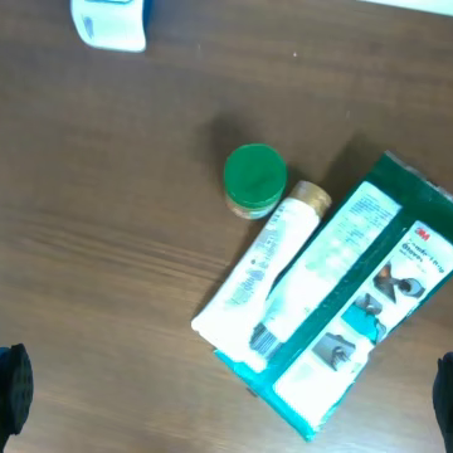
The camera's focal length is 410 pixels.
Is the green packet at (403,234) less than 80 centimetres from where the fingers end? yes
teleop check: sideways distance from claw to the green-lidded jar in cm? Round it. right by 3 centimetres
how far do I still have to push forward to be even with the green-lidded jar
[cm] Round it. approximately 34 centimetres
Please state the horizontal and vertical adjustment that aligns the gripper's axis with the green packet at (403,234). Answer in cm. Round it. right by 19 centimetres / down by 12 centimetres
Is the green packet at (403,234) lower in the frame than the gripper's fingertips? no
